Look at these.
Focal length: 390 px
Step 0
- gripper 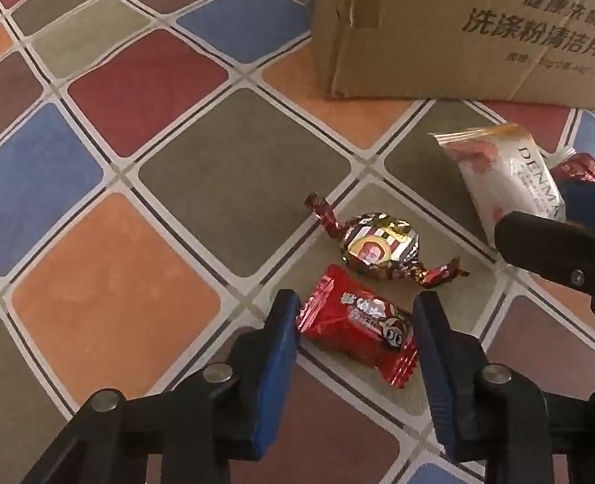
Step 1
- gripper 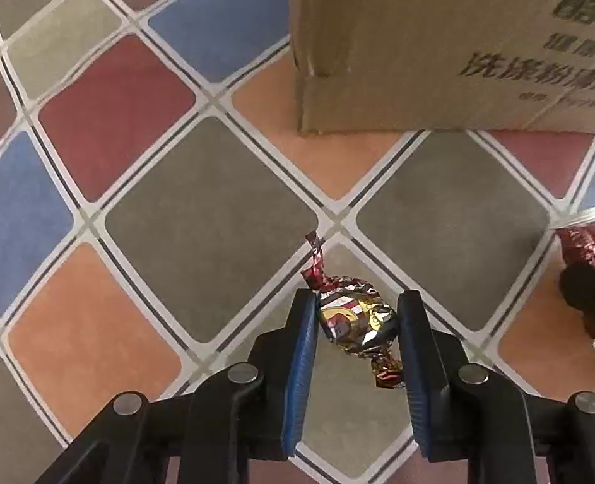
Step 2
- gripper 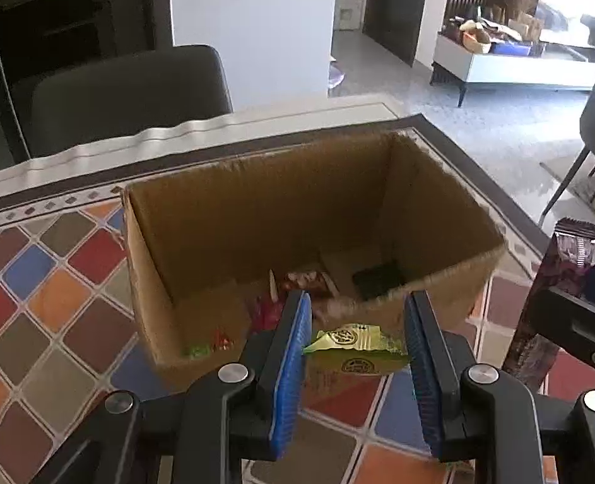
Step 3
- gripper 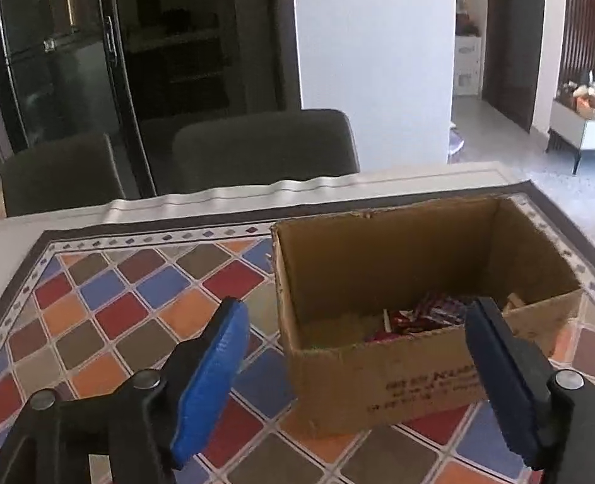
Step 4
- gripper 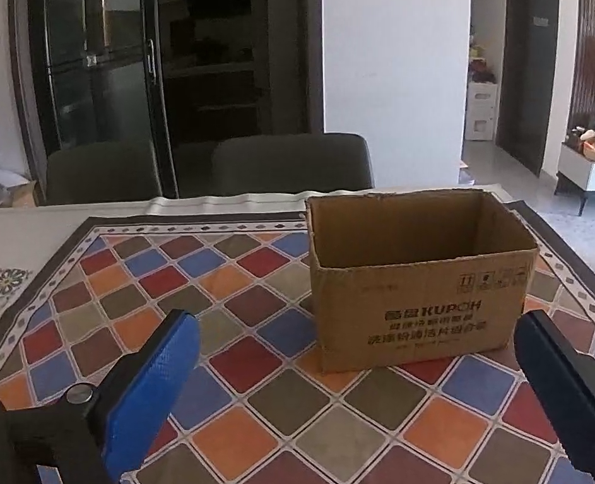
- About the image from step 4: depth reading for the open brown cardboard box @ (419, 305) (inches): 14.3
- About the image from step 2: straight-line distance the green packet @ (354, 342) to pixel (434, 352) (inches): 0.9
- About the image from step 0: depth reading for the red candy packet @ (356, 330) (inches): 4.6
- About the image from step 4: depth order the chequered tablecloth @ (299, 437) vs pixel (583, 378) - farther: chequered tablecloth @ (299, 437)
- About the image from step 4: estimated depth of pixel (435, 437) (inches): 13.0
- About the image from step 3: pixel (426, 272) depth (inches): 15.8
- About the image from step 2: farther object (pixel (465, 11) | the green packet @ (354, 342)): pixel (465, 11)
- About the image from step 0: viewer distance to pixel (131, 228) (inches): 5.5
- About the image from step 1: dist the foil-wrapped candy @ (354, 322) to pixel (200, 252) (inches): 2.5
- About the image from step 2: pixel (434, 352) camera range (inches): 3.7
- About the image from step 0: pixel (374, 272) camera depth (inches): 4.9
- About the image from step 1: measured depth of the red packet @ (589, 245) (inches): 4.8
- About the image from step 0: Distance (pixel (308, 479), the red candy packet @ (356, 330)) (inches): 2.1
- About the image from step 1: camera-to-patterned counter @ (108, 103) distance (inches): 6.3
